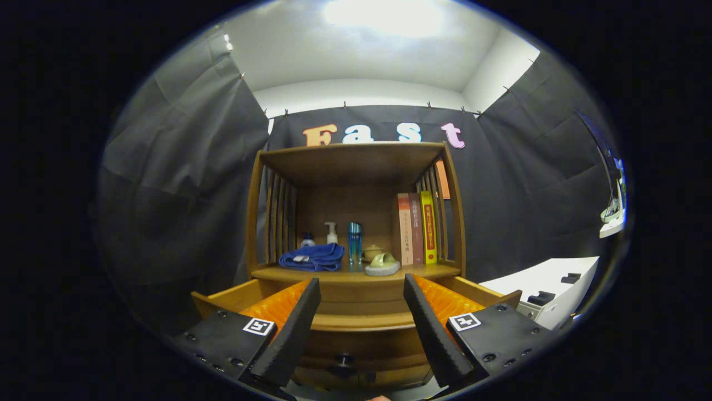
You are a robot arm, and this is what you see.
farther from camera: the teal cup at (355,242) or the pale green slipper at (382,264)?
teal cup
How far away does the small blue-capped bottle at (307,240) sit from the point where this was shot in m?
0.742
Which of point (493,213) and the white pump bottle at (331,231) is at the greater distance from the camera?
point (493,213)
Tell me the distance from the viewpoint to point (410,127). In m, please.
1.327
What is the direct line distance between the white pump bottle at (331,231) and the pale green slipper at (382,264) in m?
0.363
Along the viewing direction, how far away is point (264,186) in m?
1.003
